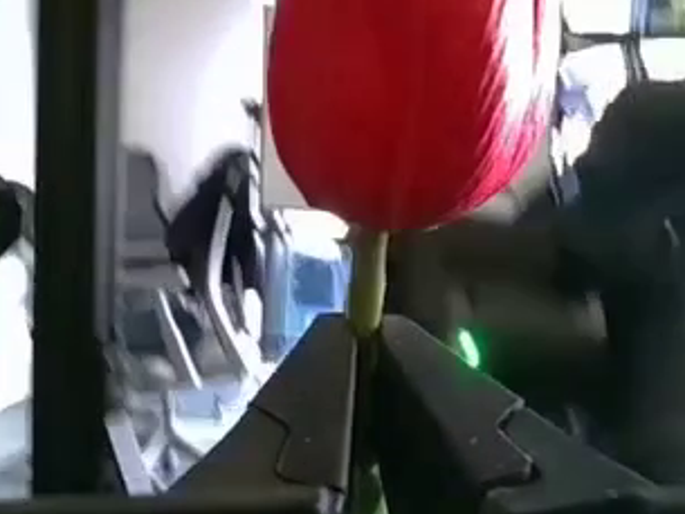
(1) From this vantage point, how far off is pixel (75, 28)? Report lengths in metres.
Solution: I'd say 0.313 metres.
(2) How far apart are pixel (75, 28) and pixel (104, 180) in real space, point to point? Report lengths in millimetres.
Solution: I get 69 millimetres.
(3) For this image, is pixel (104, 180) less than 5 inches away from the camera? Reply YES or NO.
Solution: NO
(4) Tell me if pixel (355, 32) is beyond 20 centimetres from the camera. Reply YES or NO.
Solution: NO
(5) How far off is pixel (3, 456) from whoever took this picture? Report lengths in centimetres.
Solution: 259.7 centimetres from the camera.
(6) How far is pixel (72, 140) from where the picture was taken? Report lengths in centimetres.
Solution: Its depth is about 32.3 centimetres.
